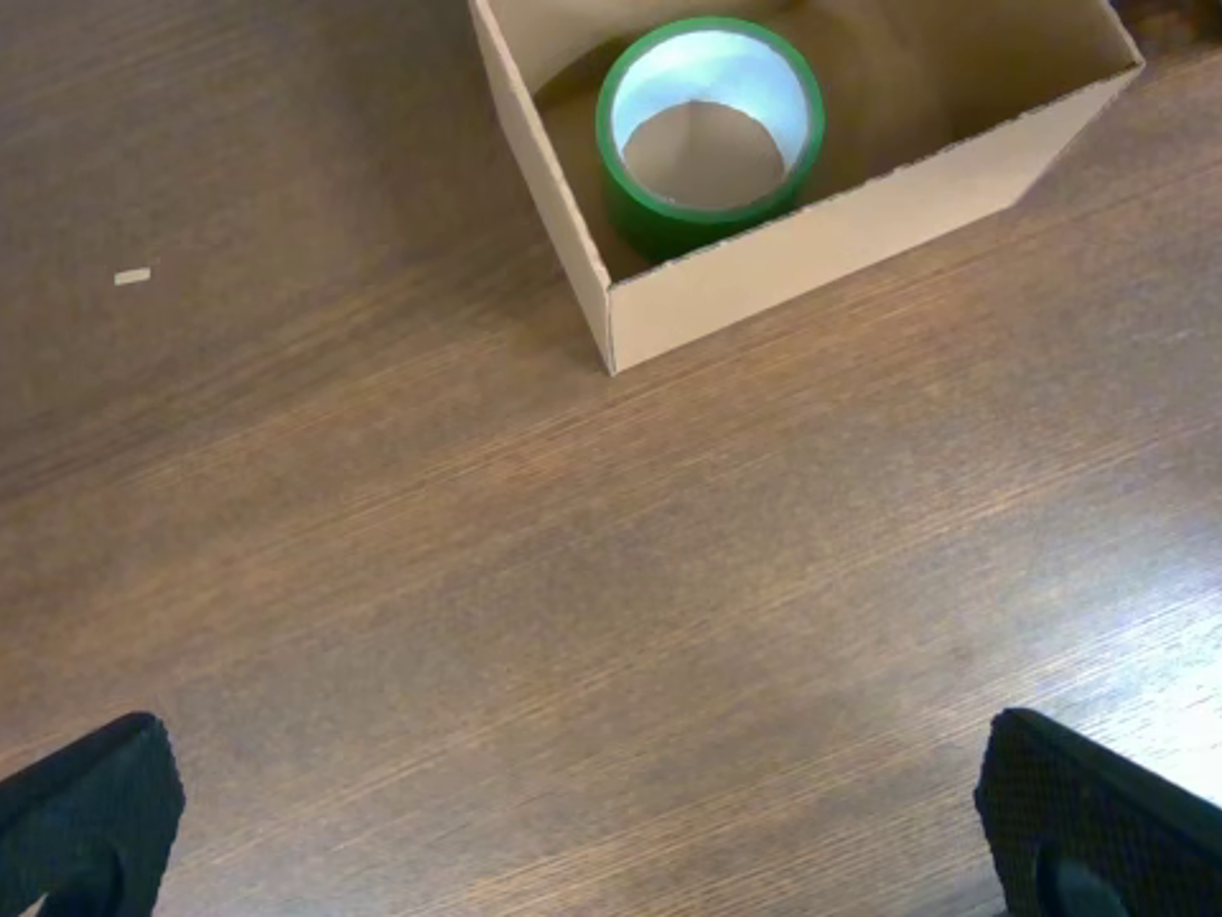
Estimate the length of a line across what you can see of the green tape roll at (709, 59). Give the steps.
True size ~ 8.8 cm
Edge pixels: (604, 163), (819, 91)
Apparent size = sqrt((819 - 604)**2 + (163 - 91)**2) = 227 px
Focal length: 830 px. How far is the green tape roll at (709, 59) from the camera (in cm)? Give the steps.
Distance = focal length * true size / apparent size = 830 * 8.8 / 227 = 32.2 cm
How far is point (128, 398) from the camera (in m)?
0.374
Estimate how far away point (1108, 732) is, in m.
0.328
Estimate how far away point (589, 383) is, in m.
0.363
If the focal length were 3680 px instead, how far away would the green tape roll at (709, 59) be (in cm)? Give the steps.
Distance = focal length * true size / apparent size = 3680 * 8.8 / 227 = 142.7 cm
